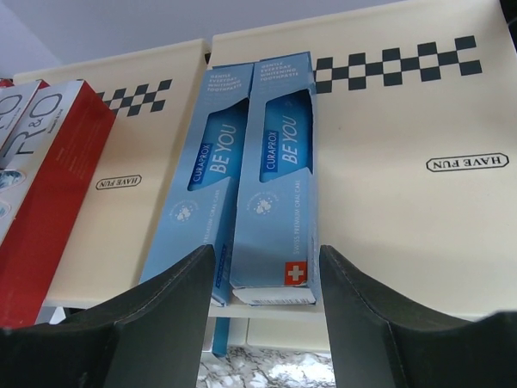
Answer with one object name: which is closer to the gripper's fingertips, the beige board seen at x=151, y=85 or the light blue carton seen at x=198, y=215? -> The light blue carton
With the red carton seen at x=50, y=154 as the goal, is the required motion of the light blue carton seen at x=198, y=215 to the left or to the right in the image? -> Left
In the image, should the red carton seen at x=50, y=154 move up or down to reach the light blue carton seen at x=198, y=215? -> Down
